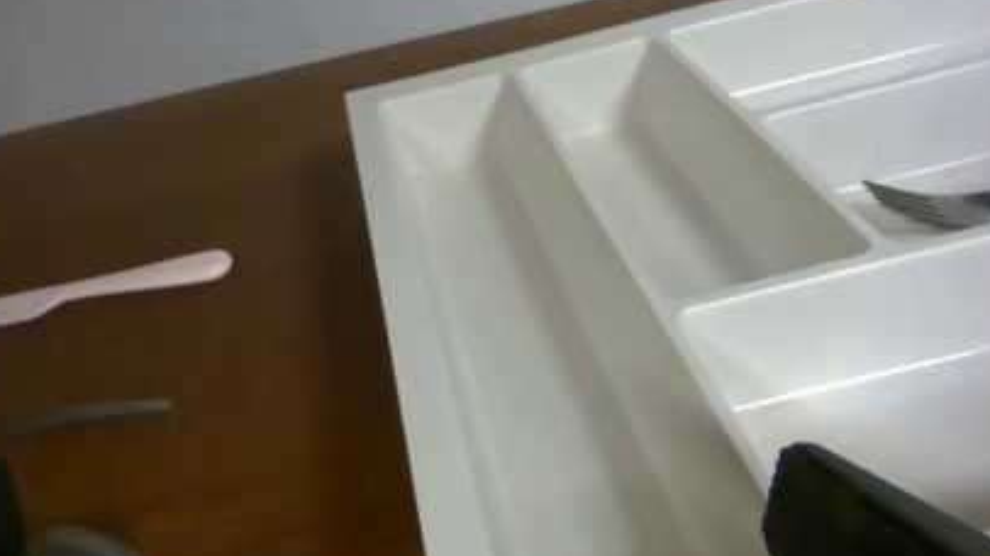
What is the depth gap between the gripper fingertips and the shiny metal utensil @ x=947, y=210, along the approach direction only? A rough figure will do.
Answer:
The forward offset of the shiny metal utensil @ x=947, y=210 from the gripper's fingertips along the approach axis is 0.24 metres.
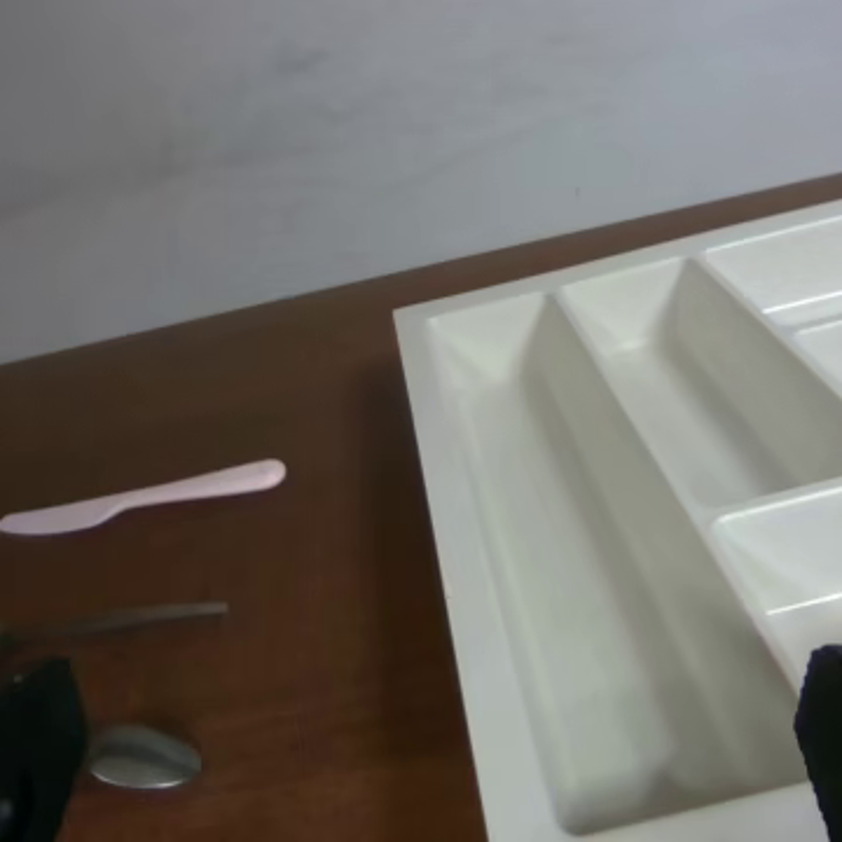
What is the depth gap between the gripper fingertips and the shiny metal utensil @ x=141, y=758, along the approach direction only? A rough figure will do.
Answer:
The forward offset of the shiny metal utensil @ x=141, y=758 from the gripper's fingertips along the approach axis is 0.13 metres.
